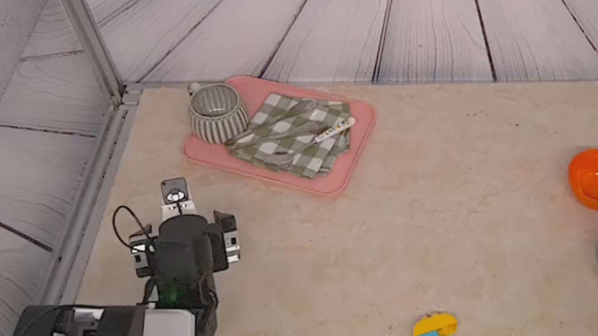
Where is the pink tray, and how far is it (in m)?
(313, 140), 1.129 m
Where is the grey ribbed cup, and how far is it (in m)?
(220, 116), 1.091 m
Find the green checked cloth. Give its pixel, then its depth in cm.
(308, 137), 113.4 cm
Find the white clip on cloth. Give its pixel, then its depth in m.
(343, 124), 1.144 m
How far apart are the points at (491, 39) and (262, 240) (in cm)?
55.5
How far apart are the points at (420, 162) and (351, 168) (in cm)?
12.3
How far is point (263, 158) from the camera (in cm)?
110.4
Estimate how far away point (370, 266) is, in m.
0.99
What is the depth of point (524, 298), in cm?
95.3
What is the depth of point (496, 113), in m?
1.20
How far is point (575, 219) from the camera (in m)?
1.04
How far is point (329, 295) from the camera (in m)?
0.97
